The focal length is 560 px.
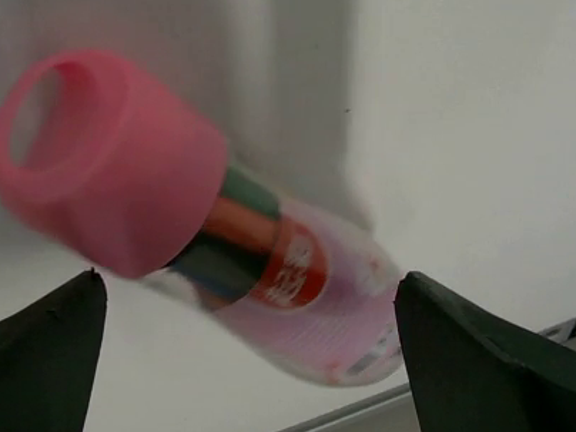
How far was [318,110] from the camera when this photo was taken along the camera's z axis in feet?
0.533

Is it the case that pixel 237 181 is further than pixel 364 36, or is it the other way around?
pixel 364 36

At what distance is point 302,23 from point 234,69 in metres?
0.021

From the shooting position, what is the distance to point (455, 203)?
214 millimetres

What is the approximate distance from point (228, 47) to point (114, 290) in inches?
3.33

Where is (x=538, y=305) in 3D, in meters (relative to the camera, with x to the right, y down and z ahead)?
(0.128, 0.046, 0.293)

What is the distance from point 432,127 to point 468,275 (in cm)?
9.0

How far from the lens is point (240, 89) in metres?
0.148

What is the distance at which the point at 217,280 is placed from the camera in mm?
130

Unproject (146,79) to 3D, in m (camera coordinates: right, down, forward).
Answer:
(-0.030, -0.029, 0.115)

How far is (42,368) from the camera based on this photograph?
10.3 cm

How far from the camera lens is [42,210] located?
10.7 cm

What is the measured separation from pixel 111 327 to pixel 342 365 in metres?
0.077

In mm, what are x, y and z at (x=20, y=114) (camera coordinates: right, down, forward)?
(-62, -23, 126)

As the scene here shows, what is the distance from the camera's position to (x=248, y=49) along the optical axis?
5.60 inches

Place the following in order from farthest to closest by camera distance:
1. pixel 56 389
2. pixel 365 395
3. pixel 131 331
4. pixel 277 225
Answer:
pixel 365 395 > pixel 131 331 > pixel 277 225 > pixel 56 389

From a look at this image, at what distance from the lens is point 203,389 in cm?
22.5

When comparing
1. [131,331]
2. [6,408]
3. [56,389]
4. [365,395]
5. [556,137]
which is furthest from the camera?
[365,395]

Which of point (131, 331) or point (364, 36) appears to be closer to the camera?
point (364, 36)

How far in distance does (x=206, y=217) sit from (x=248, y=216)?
1.4 cm

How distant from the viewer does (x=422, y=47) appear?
0.164m

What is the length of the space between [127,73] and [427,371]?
91 mm

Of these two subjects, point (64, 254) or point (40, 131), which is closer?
point (40, 131)
